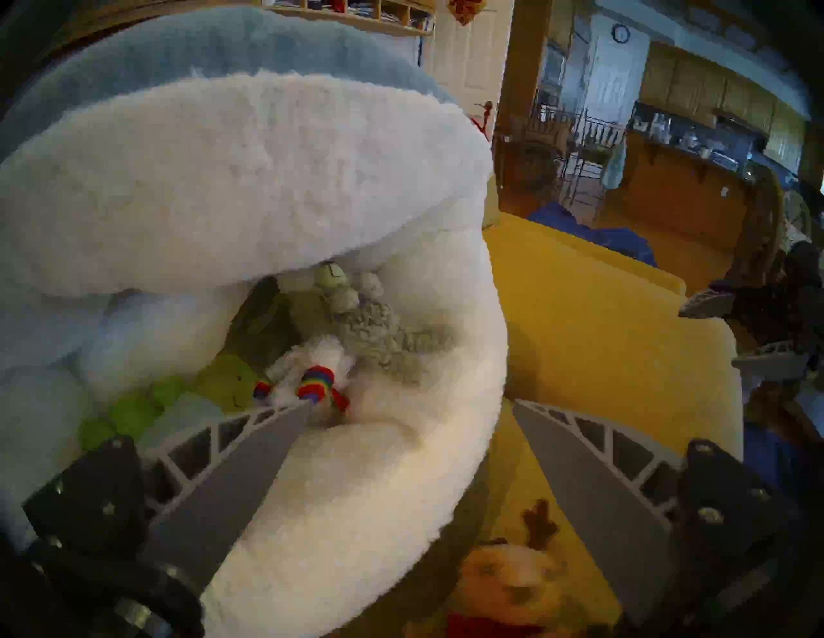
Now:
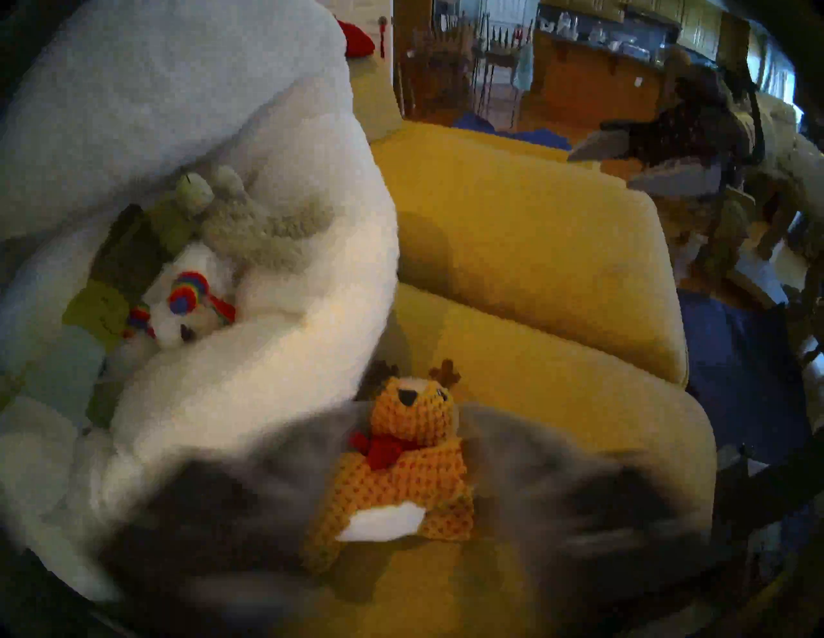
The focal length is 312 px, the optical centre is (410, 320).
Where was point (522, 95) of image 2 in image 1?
[608, 192]
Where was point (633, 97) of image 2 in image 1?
[717, 209]
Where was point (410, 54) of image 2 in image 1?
[507, 139]
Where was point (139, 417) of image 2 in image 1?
[260, 511]
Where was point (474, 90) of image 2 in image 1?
[561, 179]
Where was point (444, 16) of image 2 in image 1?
[545, 106]
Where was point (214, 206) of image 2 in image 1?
[355, 309]
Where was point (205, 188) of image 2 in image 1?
[352, 294]
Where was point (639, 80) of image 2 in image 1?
[725, 190]
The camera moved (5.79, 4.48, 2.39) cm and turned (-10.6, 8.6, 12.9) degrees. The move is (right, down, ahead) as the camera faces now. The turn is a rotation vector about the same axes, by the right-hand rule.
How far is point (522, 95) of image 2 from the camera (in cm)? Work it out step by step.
In image 1: (608, 192)
Lens distortion: too large to triangulate
Estimated depth ≈ 345.1 cm
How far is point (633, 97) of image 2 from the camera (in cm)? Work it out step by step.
In image 1: (717, 209)
Lens distortion: too large to triangulate
Estimated depth ≈ 284.1 cm
